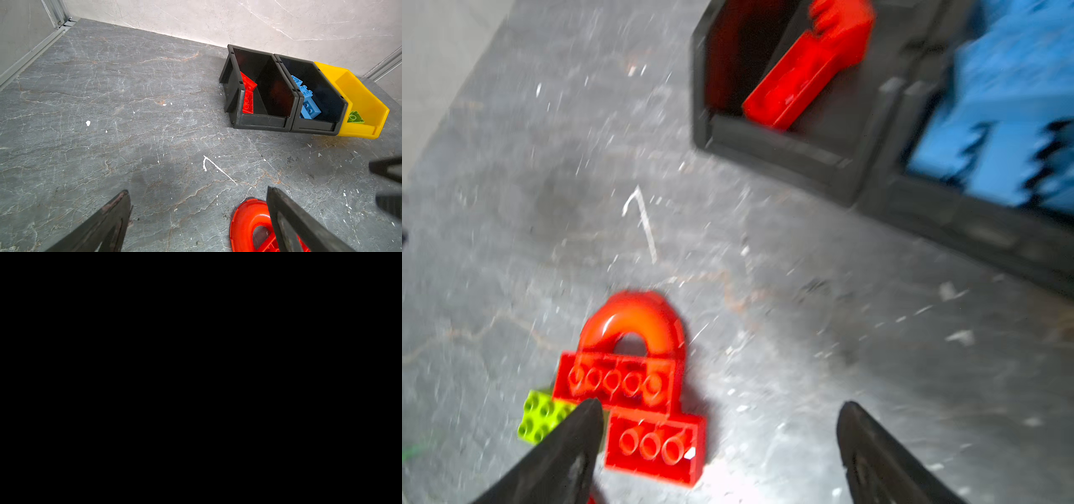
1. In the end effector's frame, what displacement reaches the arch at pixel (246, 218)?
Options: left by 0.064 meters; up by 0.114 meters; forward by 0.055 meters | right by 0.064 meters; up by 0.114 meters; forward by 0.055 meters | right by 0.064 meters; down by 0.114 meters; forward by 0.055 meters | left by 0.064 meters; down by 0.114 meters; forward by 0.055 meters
right by 0.064 meters; down by 0.114 meters; forward by 0.055 meters
